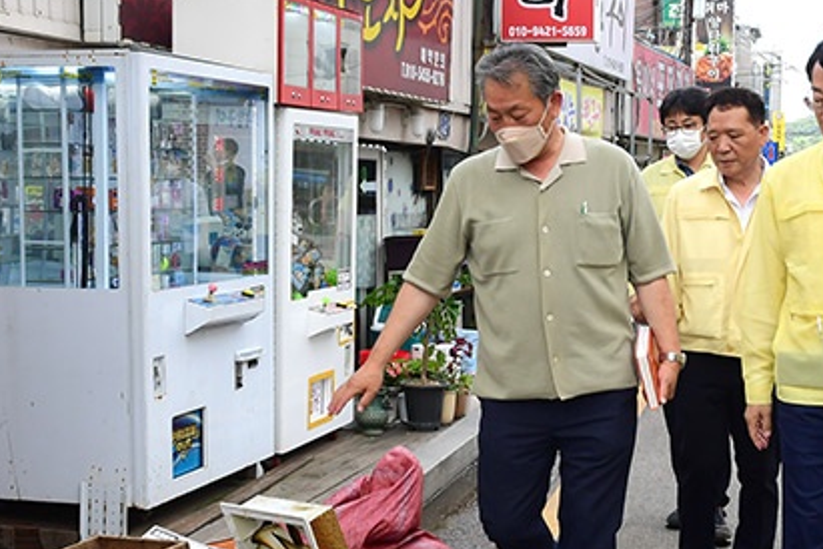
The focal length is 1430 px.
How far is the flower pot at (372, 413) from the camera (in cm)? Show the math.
Edges: (355, 427), (394, 394)
Physical size ≈ 31.1 cm
Apparent size = √((394 − 355)² + (427 − 394)²) = 51 px
Depth = focal length × physical size / apparent size = 1430 × 31.1 / 51 = 872.0 cm
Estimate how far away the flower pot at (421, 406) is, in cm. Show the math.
Edges: (419, 381), (419, 431)
Physical size ≈ 30.5 cm
Apparent size = 431 − 381 = 50 px
Depth = focal length × physical size / apparent size = 1430 × 30.5 / 50 = 872.3 cm
